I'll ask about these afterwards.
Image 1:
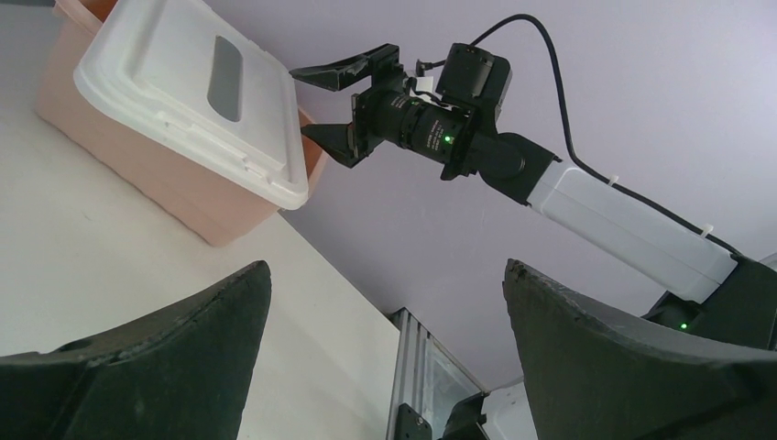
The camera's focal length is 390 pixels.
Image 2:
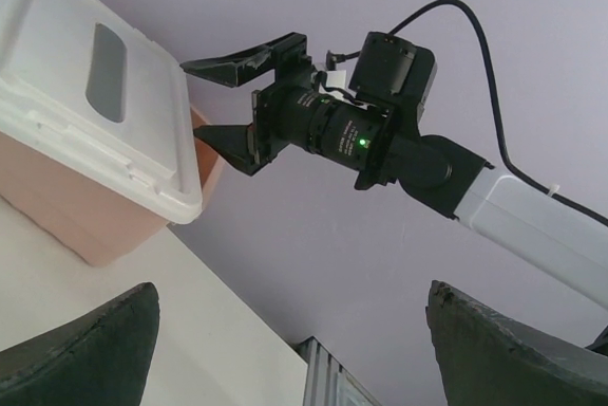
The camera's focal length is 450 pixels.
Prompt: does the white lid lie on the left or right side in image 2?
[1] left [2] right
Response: 1

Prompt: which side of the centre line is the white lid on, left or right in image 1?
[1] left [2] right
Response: 1

